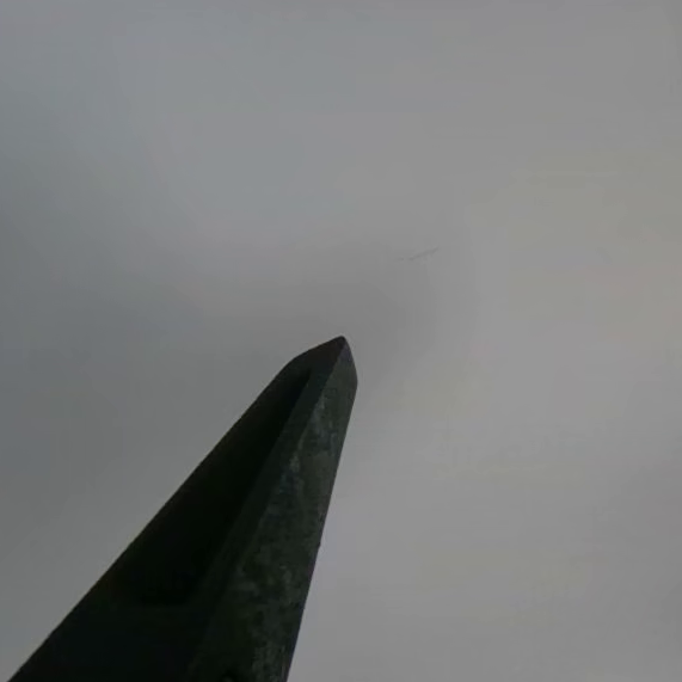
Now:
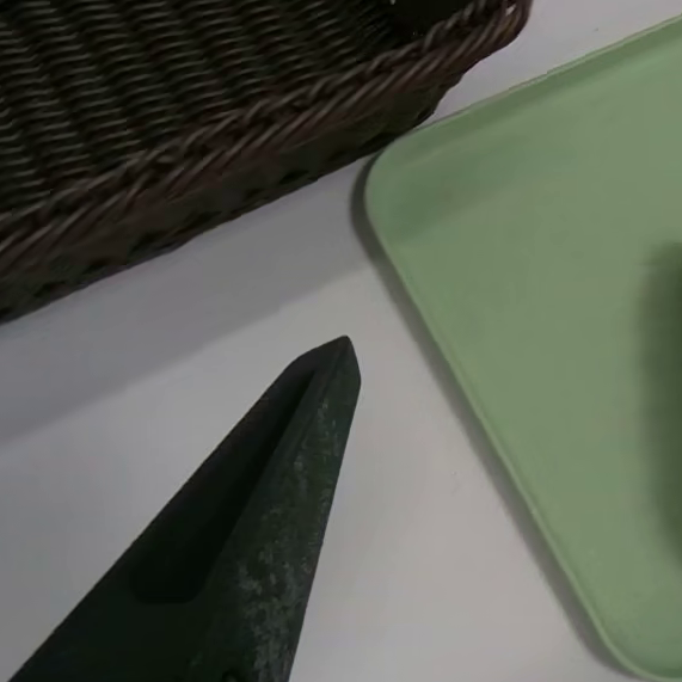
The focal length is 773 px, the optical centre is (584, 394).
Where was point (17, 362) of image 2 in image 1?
out of view
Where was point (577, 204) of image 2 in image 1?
out of view
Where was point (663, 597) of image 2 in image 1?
out of view
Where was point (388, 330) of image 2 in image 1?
out of view
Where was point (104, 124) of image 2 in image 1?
out of view
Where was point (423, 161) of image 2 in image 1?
out of view
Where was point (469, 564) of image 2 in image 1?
out of view
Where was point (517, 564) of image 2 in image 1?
out of view
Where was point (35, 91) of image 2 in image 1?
out of view
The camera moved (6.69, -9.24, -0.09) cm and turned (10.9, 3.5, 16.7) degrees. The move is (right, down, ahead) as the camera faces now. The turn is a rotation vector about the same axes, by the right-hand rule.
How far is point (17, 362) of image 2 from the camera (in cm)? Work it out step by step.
In image 1: out of view, so can't triangulate
Estimated depth ≈ 32.2 cm
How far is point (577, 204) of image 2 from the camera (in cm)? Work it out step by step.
In image 1: out of view, so can't triangulate
Estimated depth ≈ 36.2 cm
